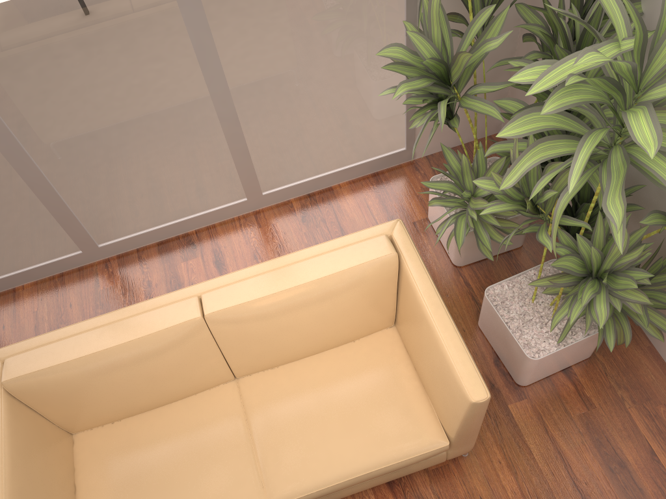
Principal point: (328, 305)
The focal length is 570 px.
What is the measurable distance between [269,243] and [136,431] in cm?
140

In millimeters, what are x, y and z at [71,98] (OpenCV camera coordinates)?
(-1166, -940, 2606)

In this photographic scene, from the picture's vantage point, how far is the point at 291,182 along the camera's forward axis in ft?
11.4

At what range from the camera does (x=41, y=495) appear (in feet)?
7.07

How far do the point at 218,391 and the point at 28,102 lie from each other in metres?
1.54

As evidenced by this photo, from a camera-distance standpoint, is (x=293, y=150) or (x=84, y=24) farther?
(x=293, y=150)

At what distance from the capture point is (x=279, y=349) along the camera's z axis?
7.99 ft

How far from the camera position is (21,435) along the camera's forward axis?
7.15ft

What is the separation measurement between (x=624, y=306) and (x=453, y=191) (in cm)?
89

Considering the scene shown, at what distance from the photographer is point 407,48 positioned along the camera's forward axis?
2004mm

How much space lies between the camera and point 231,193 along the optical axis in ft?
11.1

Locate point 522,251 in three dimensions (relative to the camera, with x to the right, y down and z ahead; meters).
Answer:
(1.08, -0.30, 3.19)

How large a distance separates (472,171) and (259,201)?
1376 mm

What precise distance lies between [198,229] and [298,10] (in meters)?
1.45

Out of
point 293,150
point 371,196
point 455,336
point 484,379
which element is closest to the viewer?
point 455,336

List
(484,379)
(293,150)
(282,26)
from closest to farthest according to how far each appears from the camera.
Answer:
(282,26)
(484,379)
(293,150)

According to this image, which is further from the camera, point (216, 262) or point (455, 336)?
point (216, 262)

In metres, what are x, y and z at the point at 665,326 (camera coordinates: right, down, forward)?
(1.35, 0.09, 2.30)

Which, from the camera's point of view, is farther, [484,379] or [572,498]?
[484,379]

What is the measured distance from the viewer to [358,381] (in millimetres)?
2452

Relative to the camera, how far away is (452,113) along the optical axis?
2563 mm

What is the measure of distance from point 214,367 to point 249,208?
1.39m

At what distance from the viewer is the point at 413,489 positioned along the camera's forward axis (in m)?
2.60
